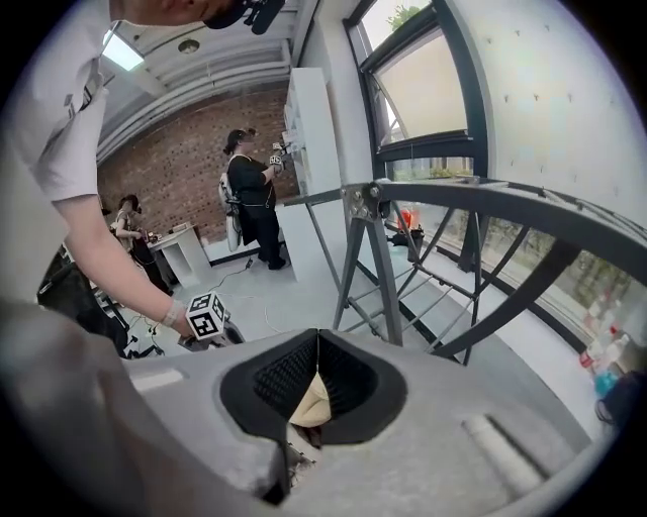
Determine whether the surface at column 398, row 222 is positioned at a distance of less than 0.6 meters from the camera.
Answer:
No
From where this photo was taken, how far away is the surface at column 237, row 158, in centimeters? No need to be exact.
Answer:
117 centimeters
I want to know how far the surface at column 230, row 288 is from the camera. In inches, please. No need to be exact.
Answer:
66 inches
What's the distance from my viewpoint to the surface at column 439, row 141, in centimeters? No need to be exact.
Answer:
62 centimeters
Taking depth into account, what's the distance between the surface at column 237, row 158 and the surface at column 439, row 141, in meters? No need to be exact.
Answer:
1.55 meters
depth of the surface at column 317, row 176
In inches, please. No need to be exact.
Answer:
47 inches
